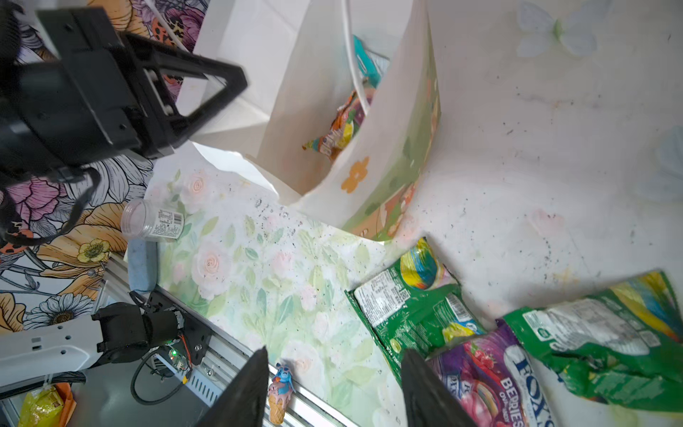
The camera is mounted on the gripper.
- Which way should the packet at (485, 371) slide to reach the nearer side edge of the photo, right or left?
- right
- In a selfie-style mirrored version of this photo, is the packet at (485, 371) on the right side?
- no
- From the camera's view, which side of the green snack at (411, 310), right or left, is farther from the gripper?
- right
